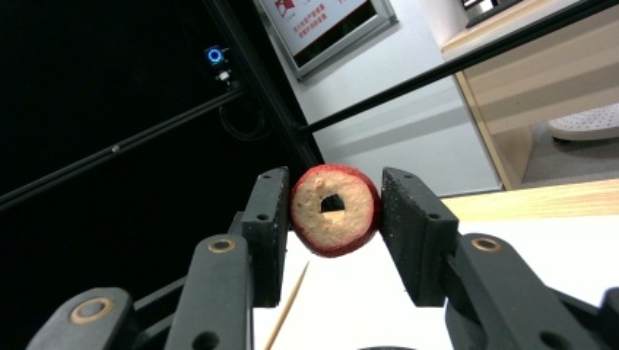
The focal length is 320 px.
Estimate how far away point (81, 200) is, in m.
1.146
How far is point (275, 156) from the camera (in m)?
1.686
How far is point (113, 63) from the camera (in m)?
1.259
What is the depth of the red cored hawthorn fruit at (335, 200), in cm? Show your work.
Real size: about 3.1 cm
Edges: (335, 164), (335, 255)
Size in pixels = 255 - 164 = 91 px
Distance from the camera = focal length * real size / size in pixels = 320 * 3.1 / 91 = 10.9 cm
